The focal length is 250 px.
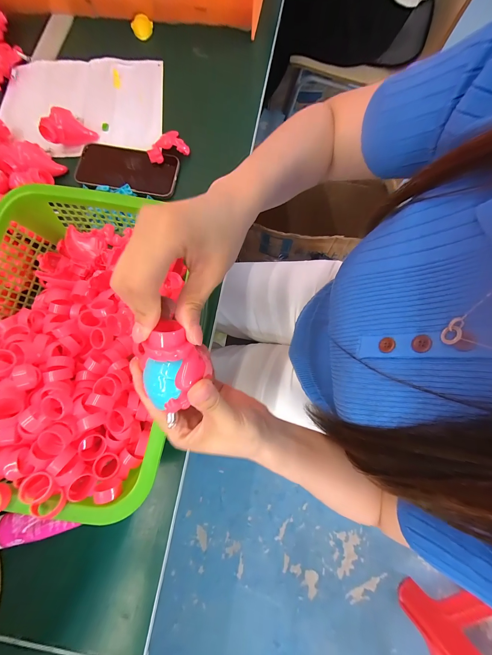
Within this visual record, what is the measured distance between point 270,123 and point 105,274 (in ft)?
5.011

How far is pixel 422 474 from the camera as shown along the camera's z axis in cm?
17.9

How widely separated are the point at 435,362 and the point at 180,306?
0.178 m

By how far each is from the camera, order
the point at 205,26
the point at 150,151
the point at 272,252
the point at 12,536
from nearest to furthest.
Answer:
the point at 12,536, the point at 150,151, the point at 205,26, the point at 272,252

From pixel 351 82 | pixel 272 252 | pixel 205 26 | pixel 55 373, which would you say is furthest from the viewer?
pixel 351 82

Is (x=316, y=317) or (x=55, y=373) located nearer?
(x=55, y=373)

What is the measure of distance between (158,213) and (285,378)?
411 millimetres

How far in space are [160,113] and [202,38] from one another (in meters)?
0.197

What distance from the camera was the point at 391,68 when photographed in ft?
2.876

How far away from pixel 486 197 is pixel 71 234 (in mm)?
436

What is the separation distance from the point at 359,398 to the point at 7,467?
0.315 m

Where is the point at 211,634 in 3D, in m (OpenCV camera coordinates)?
(-0.130, 1.119, 0.919)

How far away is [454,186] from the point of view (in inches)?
6.99

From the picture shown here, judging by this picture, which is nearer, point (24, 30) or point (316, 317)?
point (316, 317)

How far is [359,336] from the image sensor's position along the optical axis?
22.9 centimetres

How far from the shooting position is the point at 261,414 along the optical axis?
0.771 feet

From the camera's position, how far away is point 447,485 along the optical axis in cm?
16.4

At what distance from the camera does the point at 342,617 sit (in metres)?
0.952

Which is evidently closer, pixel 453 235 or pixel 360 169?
pixel 453 235

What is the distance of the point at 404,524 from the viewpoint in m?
0.247

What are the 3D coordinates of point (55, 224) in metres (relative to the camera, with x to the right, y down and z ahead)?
(-0.265, -0.144, 0.337)

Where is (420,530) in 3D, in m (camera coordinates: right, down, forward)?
(0.157, 0.184, 0.234)

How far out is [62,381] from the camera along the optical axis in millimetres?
247
